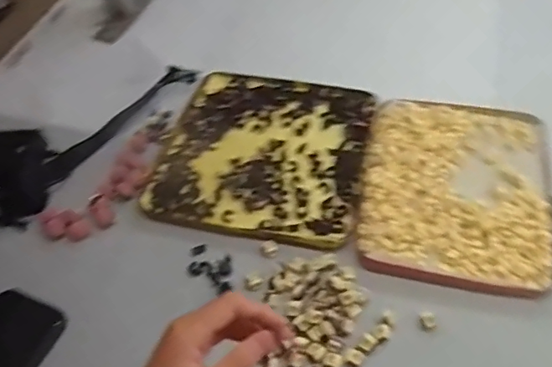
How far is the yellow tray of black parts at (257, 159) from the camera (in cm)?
63.5
